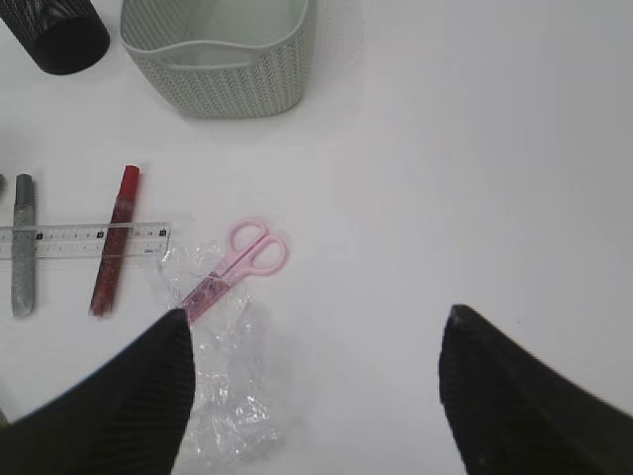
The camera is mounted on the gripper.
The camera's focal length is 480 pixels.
- Looking down the gripper's axis, how far ahead of the tips is the ruler @ x=62, y=241?
- approx. 0.247 m
- Must the jaws be moved left so they line up with the ruler @ x=62, y=241? Answer yes or no.
- yes
- Given the gripper's current pointing direction, how far ahead of the fingertips is the silver glue pen @ x=23, y=247?
- approx. 0.246 m
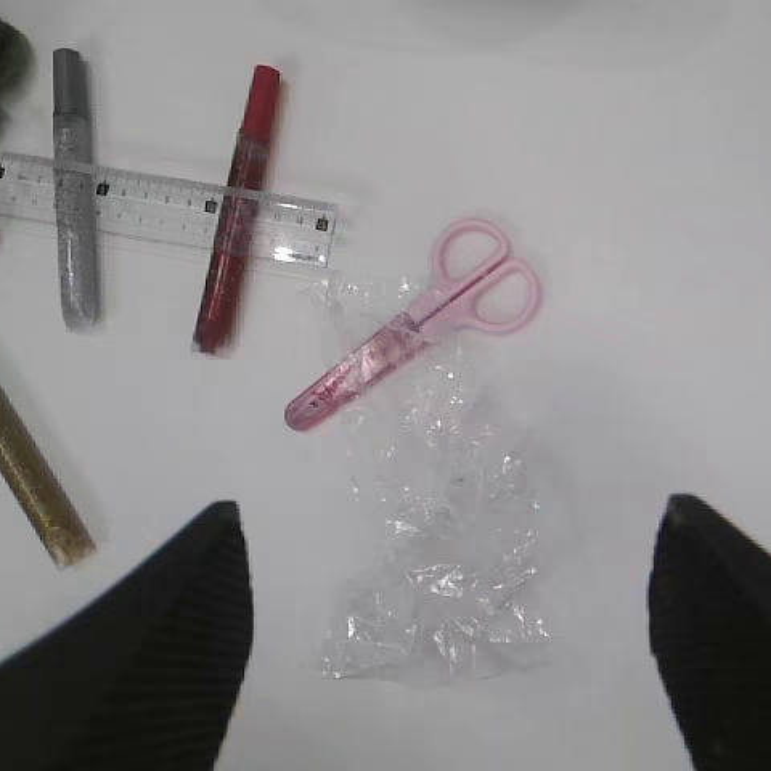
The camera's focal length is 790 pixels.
- Looking down the gripper's axis, how far ahead of the tips is the silver glue pen @ x=73, y=132?
- approx. 0.272 m
- Must the jaws be moved left so they line up with the silver glue pen @ x=73, y=132? Answer yes or no.
- yes
- Given the gripper's current pointing direction, how far ahead of the fingertips is the plastic sheet @ x=444, y=614?
- approx. 0.151 m
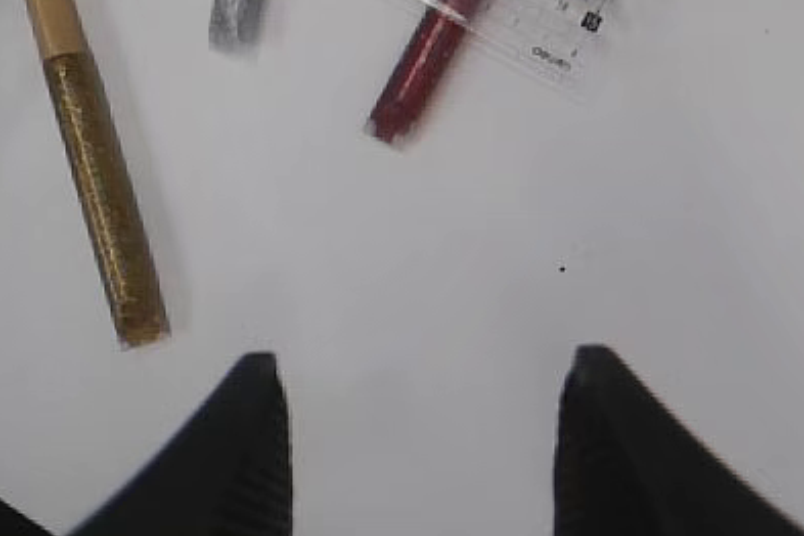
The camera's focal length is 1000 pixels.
- Looking down the gripper's axis, how far ahead of the tips is the ruler @ x=541, y=21?
- approx. 0.194 m
- Must the jaws be moved left so they line up with the gold glue stick @ x=78, y=95? Answer yes or no.
- yes
- Given the gripper's current pointing direction, how far ahead of the fingertips is the gold glue stick @ x=78, y=95?
- approx. 0.212 m
